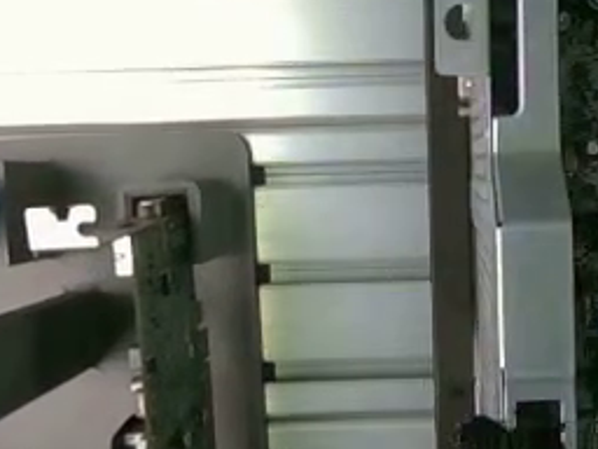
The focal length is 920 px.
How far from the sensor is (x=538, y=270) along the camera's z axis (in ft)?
0.651

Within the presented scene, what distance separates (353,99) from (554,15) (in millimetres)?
163

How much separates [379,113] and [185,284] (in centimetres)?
10.0

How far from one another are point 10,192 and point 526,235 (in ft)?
0.705

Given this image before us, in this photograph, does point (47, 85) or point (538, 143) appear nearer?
point (538, 143)

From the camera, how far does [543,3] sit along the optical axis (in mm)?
209

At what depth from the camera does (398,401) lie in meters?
0.374

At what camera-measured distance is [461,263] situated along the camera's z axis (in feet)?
1.152

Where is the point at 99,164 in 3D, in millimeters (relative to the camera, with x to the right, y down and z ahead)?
(-78, -24, 384)

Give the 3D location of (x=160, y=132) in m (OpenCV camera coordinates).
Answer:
(-0.054, -0.037, 0.379)

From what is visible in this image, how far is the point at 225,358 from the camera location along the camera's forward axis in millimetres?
382

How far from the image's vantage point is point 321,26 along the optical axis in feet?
1.207

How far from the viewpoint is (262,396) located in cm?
38.1

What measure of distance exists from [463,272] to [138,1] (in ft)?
0.553

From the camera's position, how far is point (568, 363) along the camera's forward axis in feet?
0.653

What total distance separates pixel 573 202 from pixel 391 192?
7.3 centimetres

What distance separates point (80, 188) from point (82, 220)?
0.130m

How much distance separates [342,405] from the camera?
1.240ft

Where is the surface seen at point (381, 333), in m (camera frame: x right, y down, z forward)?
(0.034, 0.044, 0.373)
